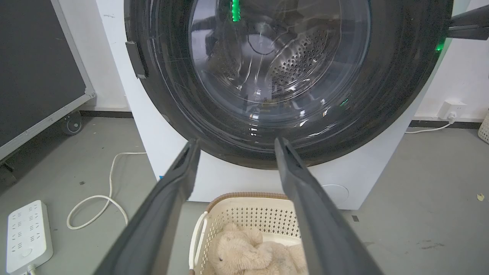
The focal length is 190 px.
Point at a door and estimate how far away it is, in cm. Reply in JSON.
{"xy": [401, 95], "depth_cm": 30.3}
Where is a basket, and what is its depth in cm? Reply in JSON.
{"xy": [248, 195], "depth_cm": 46.7}
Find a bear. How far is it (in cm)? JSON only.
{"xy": [245, 251], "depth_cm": 37.7}
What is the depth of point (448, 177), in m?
0.70
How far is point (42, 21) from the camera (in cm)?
72.8
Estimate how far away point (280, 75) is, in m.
0.40
